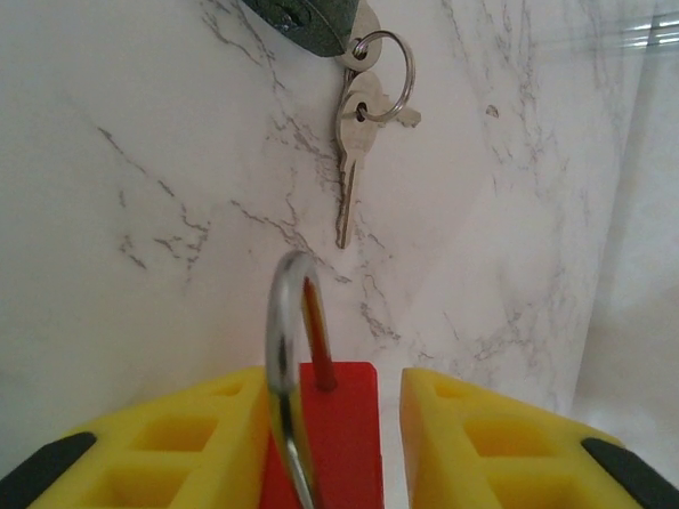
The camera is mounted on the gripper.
Query: Camera-to-pixel column 316, row 349 range in inches?
Result: 3.5
Query: Can you estimate how far the keys near column 353, row 151 is from pixel column 225, row 460 in inches?
Result: 3.1
Query: Please report the distance between the lens and the keys near column 353, row 151. [inches]
Result: 4.5
Query: Who is nearer to the camera, pixel column 621, row 40 or pixel column 530, row 420?
Result: pixel column 530, row 420
Query: In this picture, how far from the camera is pixel column 556, row 234 in inches?
Result: 12.5
